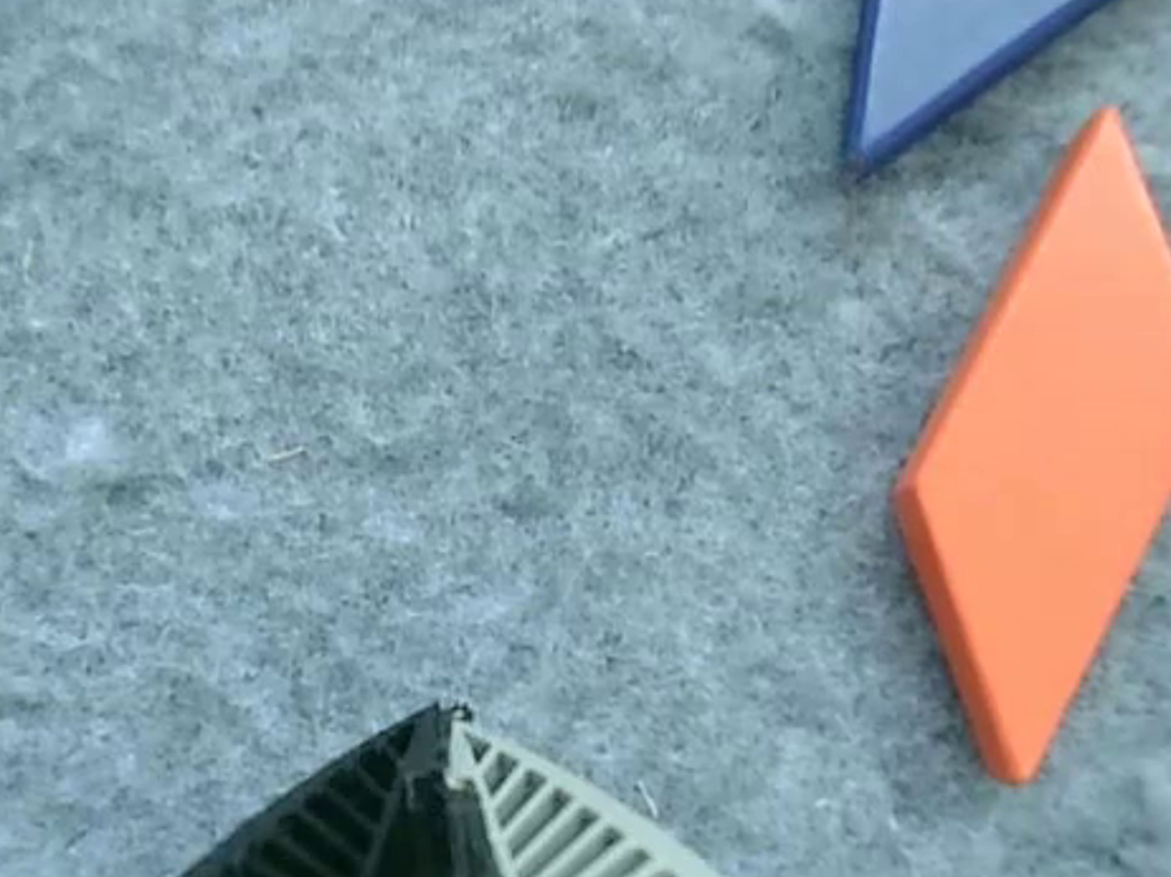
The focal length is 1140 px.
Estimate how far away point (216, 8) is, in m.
0.14
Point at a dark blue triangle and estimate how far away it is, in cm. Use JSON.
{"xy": [961, 29], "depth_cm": 12.7}
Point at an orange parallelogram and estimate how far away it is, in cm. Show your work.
Pixel: (1063, 452)
Edges: (945, 388), (1170, 500)
Span in pixels = sqrt((1170 - 945)^2 + (500 - 388)^2) = 251 px
Physical span ≈ 2.6 cm
Depth = focal length * physical span / span in pixels = 1140 * 2.6 / 251 = 11.8 cm
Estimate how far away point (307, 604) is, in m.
0.14
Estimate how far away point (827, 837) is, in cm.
12.9
